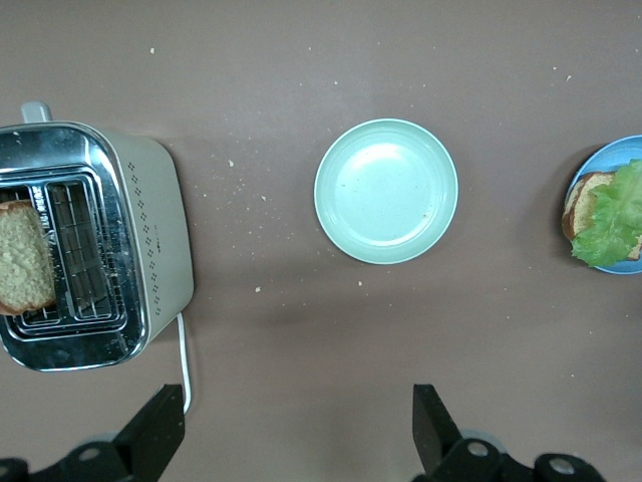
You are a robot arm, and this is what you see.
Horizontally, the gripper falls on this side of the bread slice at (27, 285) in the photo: right
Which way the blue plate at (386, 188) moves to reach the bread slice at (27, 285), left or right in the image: left.
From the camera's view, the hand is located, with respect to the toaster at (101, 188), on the right.
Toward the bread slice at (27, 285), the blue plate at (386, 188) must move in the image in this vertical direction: down.
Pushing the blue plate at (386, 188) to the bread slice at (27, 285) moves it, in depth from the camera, closer
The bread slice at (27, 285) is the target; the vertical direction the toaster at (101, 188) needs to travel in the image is down.
